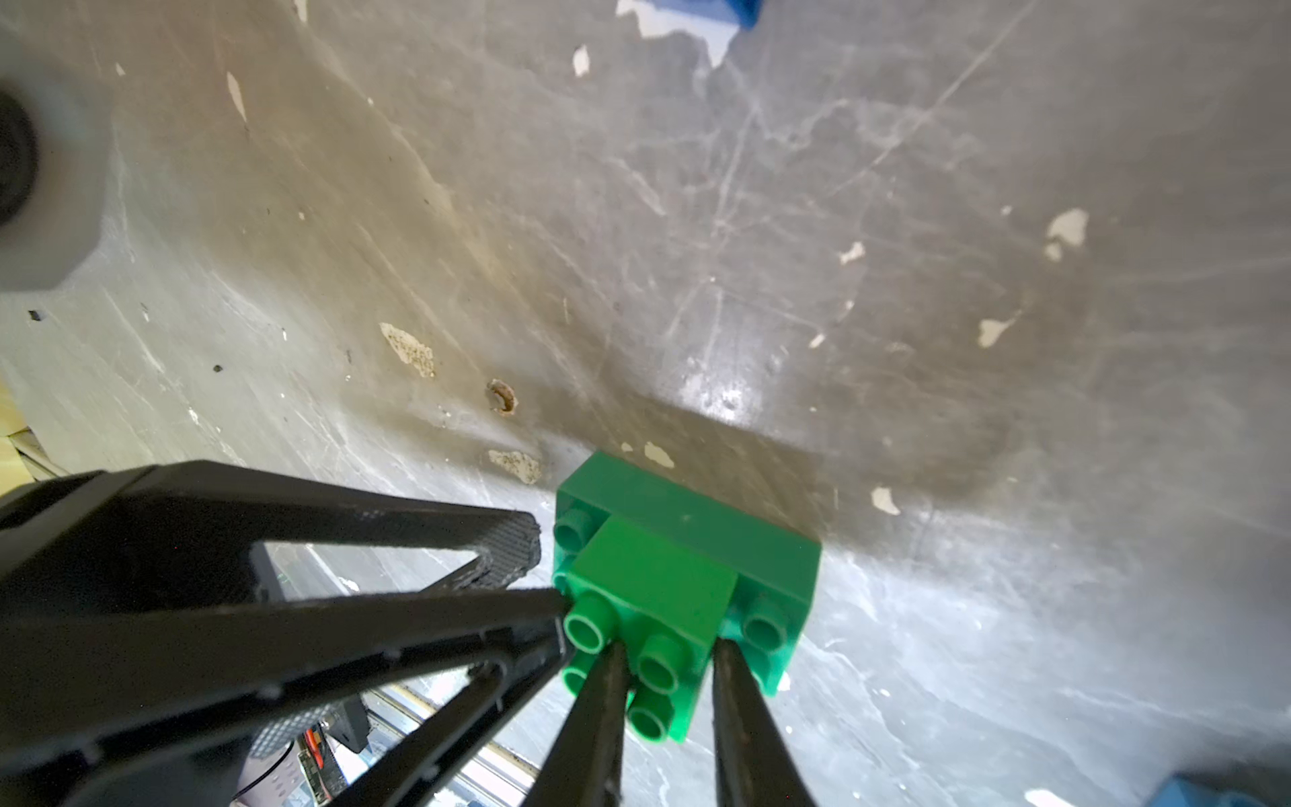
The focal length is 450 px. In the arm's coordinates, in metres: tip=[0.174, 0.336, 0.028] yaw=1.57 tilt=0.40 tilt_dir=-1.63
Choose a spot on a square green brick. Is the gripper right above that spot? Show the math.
Square green brick: pixel (656, 579)
Spot straight below the gripper: (662, 665)
Gap right in the picture ~ -0.003 m
Gap up in the picture ~ 0.019 m
Picture right, in the arm's axes = (cos(yaw), sin(yaw)) = (cos(1.57), sin(1.57)) = (0.001, 1.000)
Picture up, in the arm's axes = (-sin(yaw), cos(yaw)) = (-1.000, 0.001)
Move = gap right * picture right + gap up * picture up = -0.003 * (0.001, 1.000) + 0.019 * (-1.000, 0.001) = (-0.019, -0.003) m
New position = tip + move = (0.174, 0.336) + (-0.019, -0.003) = (0.155, 0.333) m
Distance to move = sqrt((-0.019)**2 + (-0.003)**2) = 0.019 m
Lined up (within 0.02 m)? 0.019 < 0.02, so yes
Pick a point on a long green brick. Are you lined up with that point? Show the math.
Long green brick: pixel (691, 518)
Spot straight below the gripper: (662, 665)
Gap right in the picture ~ -0.001 m
Gap up in the picture ~ 0.023 m
Picture right, in the arm's axes = (cos(yaw), sin(yaw)) = (cos(1.57), sin(1.57)) = (0.001, 1.000)
Picture up, in the arm's axes = (-sin(yaw), cos(yaw)) = (-1.000, 0.001)
Move = gap right * picture right + gap up * picture up = -0.001 * (0.001, 1.000) + 0.023 * (-1.000, 0.001) = (-0.023, -0.001) m
New position = tip + move = (0.174, 0.336) + (-0.023, -0.001) = (0.151, 0.335) m
Distance to move = sqrt((-0.023)**2 + (-0.001)**2) = 0.023 m
Lined up (within 0.02 m)? 0.023 >= 0.02, so no
